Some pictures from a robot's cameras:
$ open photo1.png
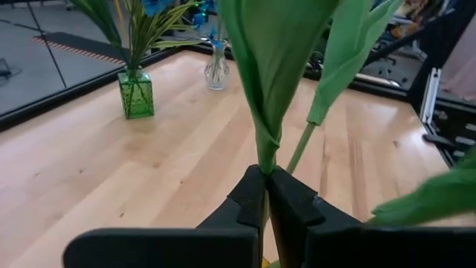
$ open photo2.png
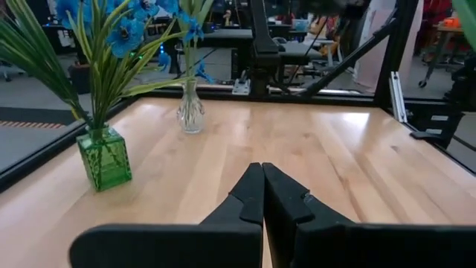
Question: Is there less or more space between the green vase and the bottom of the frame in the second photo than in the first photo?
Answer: less

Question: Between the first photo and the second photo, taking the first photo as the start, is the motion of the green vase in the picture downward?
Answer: yes

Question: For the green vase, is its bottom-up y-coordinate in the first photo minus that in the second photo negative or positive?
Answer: positive

